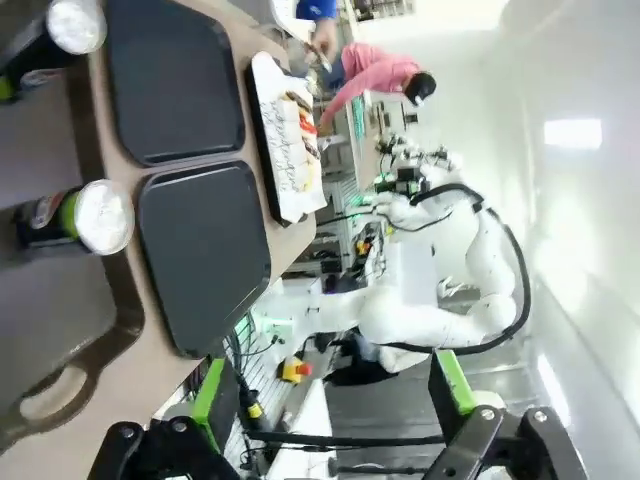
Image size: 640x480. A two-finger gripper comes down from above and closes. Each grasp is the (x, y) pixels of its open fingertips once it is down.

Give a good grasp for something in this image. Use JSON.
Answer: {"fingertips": [[73, 174], [93, 269]]}

